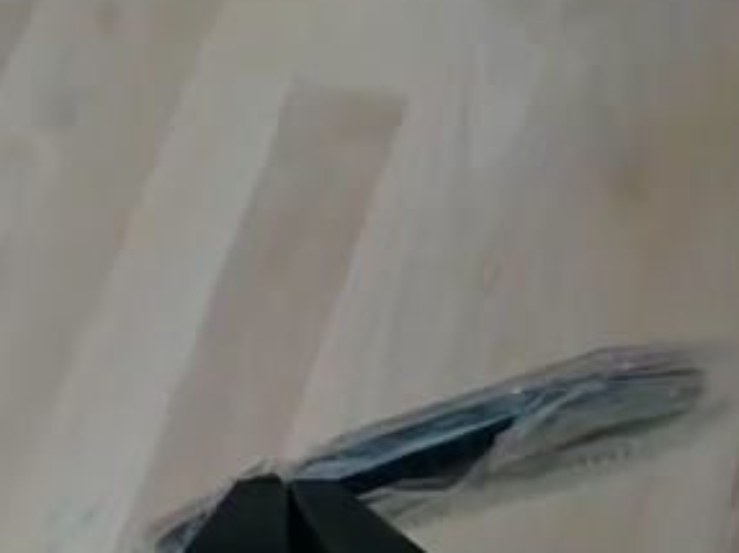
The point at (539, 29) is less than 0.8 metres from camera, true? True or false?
True.

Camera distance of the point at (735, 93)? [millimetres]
Approx. 329 millimetres.

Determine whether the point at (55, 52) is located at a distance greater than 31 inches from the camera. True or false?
False.

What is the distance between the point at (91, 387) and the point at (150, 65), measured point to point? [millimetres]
Approx. 147 millimetres.

